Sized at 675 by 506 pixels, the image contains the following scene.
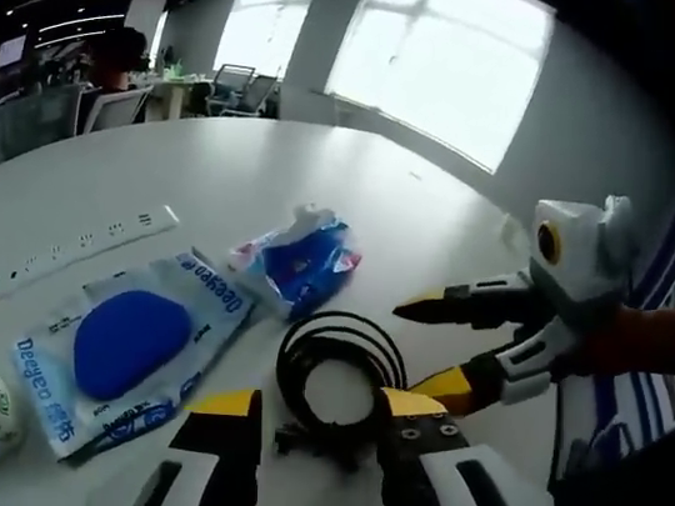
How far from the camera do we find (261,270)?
24.2 centimetres

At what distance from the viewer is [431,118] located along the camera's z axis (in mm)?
1721

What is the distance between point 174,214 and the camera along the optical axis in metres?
0.291

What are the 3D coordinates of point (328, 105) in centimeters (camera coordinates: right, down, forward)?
(-6.2, -106.2, 169.9)

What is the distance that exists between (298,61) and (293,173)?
8.601 feet

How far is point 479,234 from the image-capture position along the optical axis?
581mm

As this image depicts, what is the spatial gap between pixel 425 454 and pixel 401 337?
0.642ft

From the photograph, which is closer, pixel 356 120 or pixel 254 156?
pixel 254 156

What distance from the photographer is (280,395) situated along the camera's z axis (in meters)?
0.173

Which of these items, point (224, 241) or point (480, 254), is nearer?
point (224, 241)

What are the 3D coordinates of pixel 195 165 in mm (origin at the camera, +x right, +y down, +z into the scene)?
(-248, -157, 402)

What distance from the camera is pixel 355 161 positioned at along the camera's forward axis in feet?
2.100

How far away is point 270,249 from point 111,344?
6.64 inches

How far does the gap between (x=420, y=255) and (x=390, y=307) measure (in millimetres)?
136

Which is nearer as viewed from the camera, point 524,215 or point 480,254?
point 480,254

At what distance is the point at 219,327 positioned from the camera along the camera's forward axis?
0.191 metres

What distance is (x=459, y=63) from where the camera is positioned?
1389 mm
